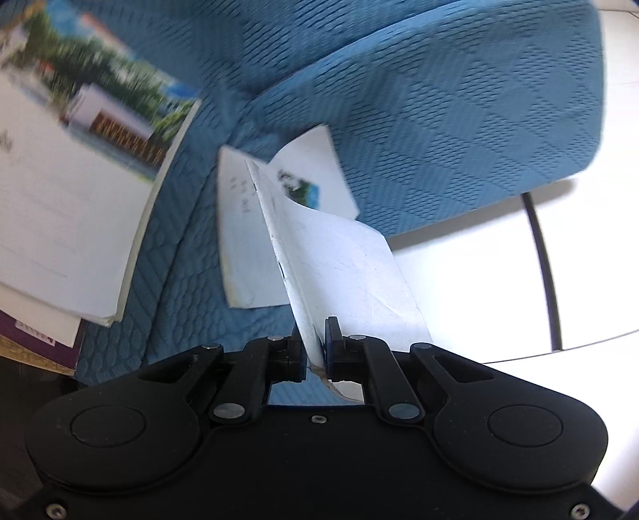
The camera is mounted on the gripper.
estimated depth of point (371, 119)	38.0cm
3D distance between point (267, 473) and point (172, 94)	26.2cm
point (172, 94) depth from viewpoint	20.4cm
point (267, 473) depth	4.3cm
